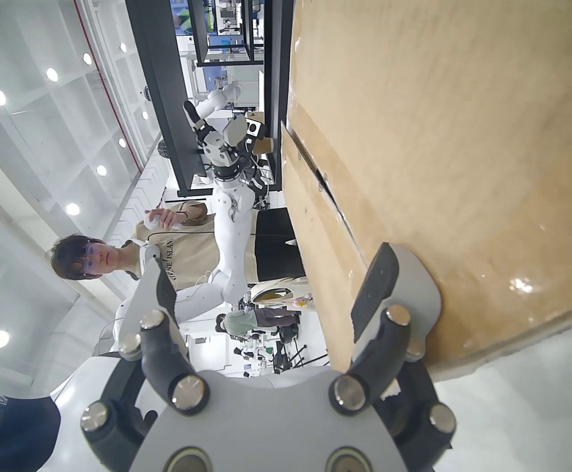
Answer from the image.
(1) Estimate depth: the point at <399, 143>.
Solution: 88mm
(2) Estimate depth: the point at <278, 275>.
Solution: 912mm
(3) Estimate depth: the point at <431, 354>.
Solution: 81mm
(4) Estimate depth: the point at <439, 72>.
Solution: 63mm
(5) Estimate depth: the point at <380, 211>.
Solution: 107mm
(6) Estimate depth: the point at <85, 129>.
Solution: 3959mm
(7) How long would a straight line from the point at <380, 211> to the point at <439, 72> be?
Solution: 60mm
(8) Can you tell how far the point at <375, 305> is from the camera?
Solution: 78mm
